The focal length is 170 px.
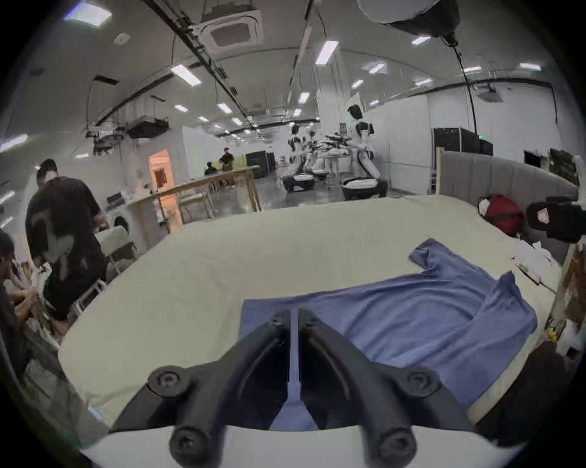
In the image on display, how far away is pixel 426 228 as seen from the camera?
57.8cm

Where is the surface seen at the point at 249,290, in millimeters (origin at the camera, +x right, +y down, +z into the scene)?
(-109, 140, 414)

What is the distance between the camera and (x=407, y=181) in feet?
8.51

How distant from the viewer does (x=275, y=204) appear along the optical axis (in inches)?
123.83

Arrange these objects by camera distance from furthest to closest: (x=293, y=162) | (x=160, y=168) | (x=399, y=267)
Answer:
(x=160, y=168), (x=293, y=162), (x=399, y=267)

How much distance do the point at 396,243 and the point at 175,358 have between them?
2.228 feet

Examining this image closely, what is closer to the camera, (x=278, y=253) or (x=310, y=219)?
(x=278, y=253)

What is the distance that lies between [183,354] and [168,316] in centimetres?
13.9

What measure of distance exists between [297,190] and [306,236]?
10.779 ft

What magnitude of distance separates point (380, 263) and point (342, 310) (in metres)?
0.20

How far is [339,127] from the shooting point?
4.96 m

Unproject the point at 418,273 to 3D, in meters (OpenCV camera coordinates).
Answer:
(0.318, 0.099, 0.361)

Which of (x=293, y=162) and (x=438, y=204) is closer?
(x=438, y=204)

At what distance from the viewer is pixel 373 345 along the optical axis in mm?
230

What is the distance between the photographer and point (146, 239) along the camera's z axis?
1.81 metres

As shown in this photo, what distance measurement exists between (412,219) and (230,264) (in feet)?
2.59

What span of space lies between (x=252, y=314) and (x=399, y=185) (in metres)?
3.44

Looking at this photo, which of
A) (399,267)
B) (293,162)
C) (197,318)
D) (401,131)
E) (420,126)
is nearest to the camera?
(197,318)

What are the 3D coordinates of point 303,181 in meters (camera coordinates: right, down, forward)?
(0.230, -1.151, 3.643)

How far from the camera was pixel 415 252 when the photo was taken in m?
0.44

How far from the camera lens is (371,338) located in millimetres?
244

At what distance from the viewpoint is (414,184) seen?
2.46 metres
